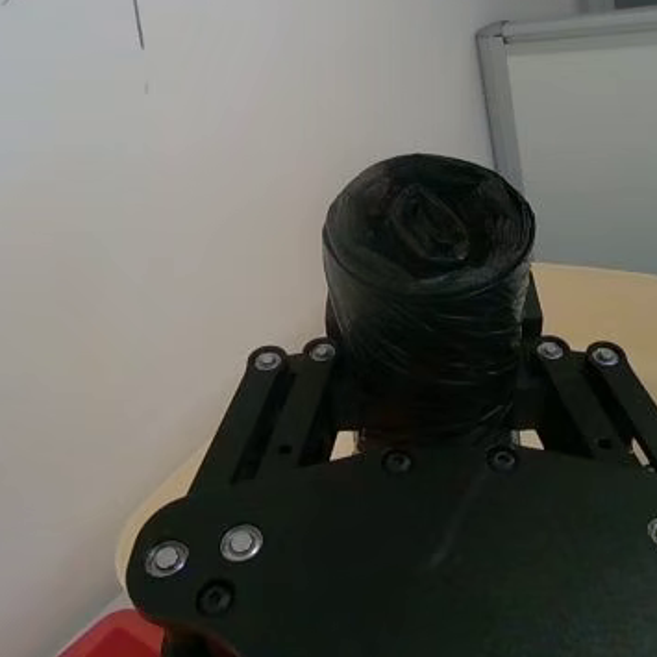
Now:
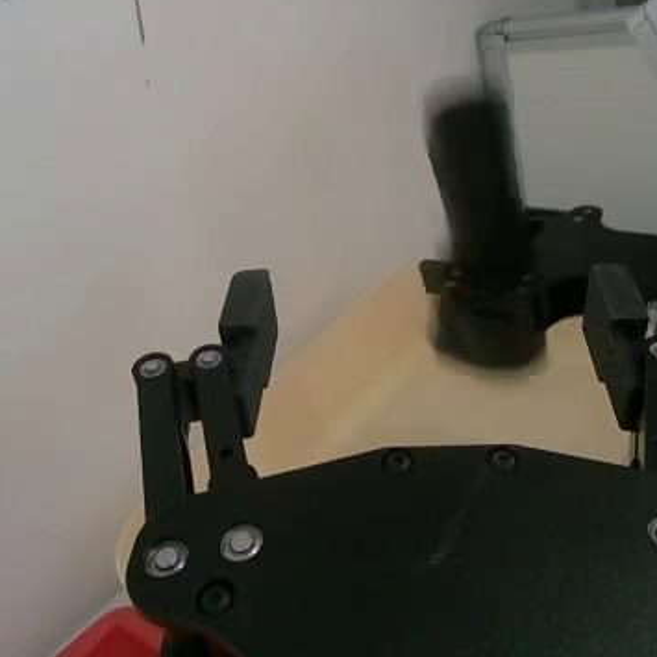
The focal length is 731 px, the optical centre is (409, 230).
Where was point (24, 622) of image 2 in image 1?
[24, 626]
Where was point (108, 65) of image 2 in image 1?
[107, 70]
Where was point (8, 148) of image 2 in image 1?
[7, 153]
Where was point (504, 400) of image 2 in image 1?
hidden
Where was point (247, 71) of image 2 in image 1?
[246, 74]
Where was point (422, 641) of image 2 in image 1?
on the gripper
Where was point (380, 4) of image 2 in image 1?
[379, 7]
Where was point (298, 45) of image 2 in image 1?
[297, 48]
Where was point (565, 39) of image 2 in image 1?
[564, 42]
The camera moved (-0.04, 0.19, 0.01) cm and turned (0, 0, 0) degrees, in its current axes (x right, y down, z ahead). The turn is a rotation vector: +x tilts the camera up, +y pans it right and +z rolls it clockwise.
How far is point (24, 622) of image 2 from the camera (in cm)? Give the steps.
In image 1: (24, 626)
Lens distortion: small
Without the rotation = (24, 626) rotated by (0, 0, 0) degrees = (24, 626)
Parallax in y = 626 - 622 = 4 px, too small to triangulate
Depth ≈ 41.0 cm
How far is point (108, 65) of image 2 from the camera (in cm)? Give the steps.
In image 1: (107, 70)
Lens distortion: small
Without the rotation = (107, 70) rotated by (0, 0, 0) degrees = (107, 70)
Parallax in y = 70 - 65 = 5 px, too small to triangulate
Depth ≈ 38.4 cm
